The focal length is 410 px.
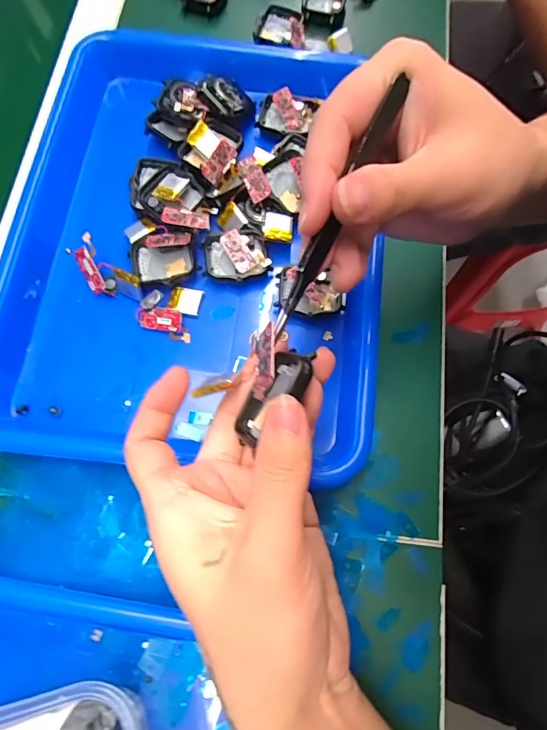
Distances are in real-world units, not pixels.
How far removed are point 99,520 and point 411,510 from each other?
0.648 ft

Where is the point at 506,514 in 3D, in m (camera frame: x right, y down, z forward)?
(0.192, 0.125, 0.321)

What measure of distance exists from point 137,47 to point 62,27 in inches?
33.25

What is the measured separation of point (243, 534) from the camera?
137 millimetres

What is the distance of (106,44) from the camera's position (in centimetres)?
35.0

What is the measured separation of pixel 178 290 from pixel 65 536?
175 millimetres

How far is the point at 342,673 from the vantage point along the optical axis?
5.93 inches

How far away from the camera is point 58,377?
0.927ft

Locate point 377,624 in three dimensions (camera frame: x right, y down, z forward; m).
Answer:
(0.063, 0.158, 0.231)

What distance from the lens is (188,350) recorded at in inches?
11.19

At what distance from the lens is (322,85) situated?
36.7 cm

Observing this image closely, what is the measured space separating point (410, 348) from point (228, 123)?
0.714ft

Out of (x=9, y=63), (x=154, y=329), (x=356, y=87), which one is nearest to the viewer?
(x=356, y=87)

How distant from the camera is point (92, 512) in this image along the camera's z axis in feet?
0.83

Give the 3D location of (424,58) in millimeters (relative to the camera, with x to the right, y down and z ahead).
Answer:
(62, -121, 177)

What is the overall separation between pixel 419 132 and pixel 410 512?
0.21 meters

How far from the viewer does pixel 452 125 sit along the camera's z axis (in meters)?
0.18

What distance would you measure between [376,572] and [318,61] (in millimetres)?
381

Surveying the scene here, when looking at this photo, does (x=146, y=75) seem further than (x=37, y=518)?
Yes

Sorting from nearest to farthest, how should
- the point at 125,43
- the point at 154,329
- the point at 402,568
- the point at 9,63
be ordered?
the point at 402,568, the point at 154,329, the point at 125,43, the point at 9,63

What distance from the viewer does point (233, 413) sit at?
19.4 centimetres

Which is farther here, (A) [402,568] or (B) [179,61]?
(B) [179,61]
